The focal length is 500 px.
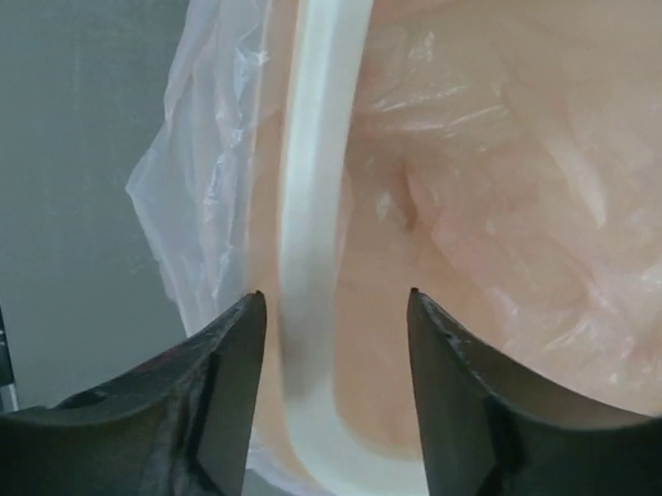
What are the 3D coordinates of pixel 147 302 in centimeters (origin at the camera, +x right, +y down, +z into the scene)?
(-15.2, 4.5, 42.1)

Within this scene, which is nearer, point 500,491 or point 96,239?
point 500,491

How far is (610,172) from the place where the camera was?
24.3 centimetres

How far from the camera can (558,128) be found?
0.862 feet

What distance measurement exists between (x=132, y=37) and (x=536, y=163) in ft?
0.922

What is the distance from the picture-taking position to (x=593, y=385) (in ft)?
0.745

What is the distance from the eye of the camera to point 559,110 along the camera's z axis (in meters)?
0.259

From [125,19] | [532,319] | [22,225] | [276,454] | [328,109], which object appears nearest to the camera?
[328,109]

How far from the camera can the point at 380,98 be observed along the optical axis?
312mm

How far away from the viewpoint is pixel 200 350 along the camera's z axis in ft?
0.324

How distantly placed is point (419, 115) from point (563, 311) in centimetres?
14.6

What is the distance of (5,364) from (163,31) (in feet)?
0.956

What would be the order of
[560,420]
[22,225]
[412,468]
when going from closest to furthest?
[560,420] < [412,468] < [22,225]

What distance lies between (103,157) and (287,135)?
0.974 ft

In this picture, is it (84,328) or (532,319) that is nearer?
(532,319)

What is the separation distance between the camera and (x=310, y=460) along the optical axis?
0.504 feet

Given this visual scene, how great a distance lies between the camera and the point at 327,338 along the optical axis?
0.140 metres

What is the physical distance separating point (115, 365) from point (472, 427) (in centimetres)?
41.9

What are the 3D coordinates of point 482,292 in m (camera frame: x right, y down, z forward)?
(0.087, 0.026, 0.285)

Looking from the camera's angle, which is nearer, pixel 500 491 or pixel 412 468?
pixel 500 491

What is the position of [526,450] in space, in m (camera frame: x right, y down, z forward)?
(0.022, 0.023, 0.055)

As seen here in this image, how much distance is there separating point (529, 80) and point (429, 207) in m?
0.104

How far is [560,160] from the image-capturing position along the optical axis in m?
0.265
